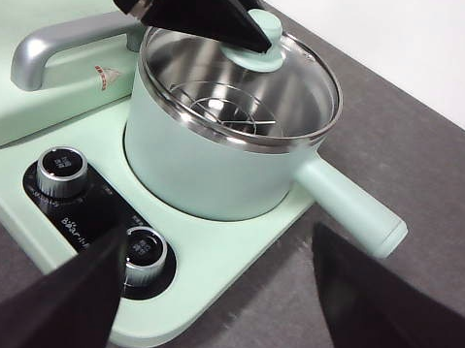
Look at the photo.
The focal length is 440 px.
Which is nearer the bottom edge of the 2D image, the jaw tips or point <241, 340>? point <241, 340>
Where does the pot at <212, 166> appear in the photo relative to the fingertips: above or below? above
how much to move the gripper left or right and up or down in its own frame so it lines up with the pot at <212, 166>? left: 0.6 centimetres, down: 5.5 centimetres
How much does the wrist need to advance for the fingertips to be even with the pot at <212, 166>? 16.2 centimetres
